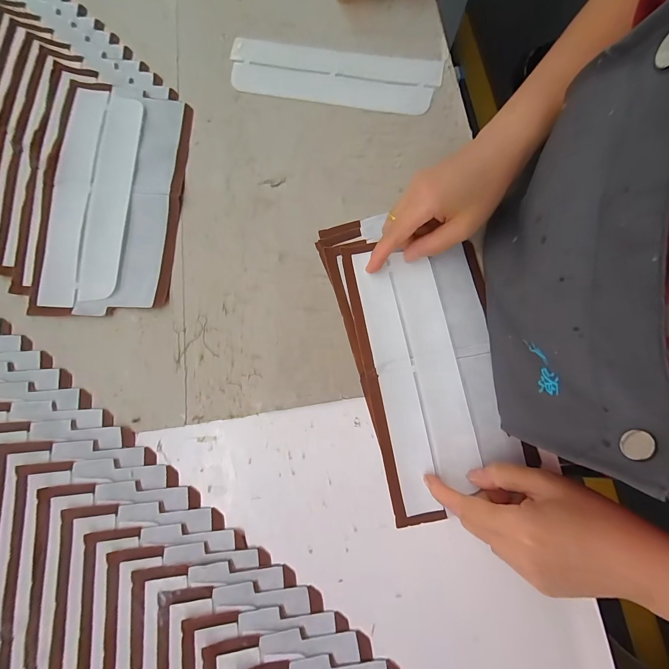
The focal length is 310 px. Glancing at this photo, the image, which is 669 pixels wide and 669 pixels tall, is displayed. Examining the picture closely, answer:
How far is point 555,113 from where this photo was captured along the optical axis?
22.4cm

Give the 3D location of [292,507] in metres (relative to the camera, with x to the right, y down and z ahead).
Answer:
(-0.035, 0.145, 0.262)

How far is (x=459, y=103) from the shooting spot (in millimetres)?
326

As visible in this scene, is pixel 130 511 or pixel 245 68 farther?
pixel 245 68

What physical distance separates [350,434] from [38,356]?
28.8 centimetres

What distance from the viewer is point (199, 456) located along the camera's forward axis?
0.27m

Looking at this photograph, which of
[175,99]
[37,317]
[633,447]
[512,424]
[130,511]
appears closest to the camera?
[633,447]

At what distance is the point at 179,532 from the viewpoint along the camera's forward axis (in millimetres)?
253

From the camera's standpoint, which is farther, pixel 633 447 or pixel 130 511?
pixel 130 511

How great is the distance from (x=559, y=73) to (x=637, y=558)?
0.33 meters

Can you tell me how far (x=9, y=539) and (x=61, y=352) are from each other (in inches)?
5.86

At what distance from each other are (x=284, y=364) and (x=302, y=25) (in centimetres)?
38.6

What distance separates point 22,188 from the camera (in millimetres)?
303

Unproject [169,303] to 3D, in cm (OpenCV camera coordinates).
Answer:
(-15.4, -2.9, 29.1)

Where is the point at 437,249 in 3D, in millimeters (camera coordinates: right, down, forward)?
(88, -73, 267)

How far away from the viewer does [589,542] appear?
0.617 ft

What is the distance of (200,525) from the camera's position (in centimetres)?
25.6

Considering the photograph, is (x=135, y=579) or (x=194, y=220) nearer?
(x=135, y=579)

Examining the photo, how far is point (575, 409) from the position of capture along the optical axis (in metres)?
0.18

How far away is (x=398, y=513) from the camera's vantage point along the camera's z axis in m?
0.26

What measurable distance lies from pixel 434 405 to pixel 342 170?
9.63 inches

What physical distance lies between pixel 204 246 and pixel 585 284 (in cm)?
29.8

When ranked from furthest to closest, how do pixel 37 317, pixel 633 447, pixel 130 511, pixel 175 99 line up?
1. pixel 175 99
2. pixel 37 317
3. pixel 130 511
4. pixel 633 447
